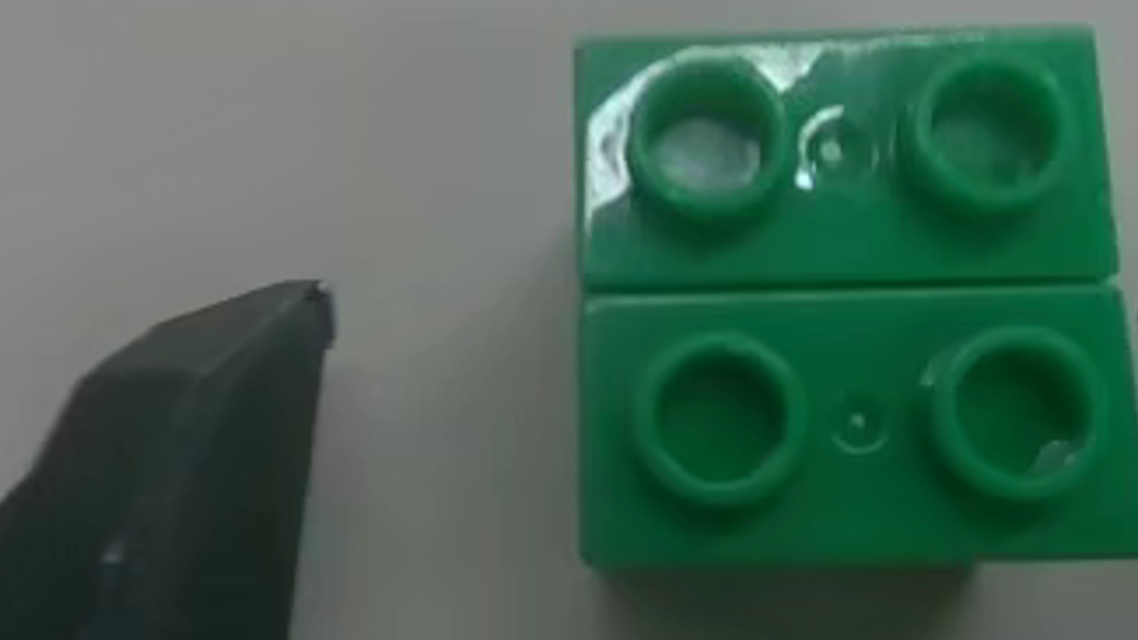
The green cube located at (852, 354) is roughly 33mm across.
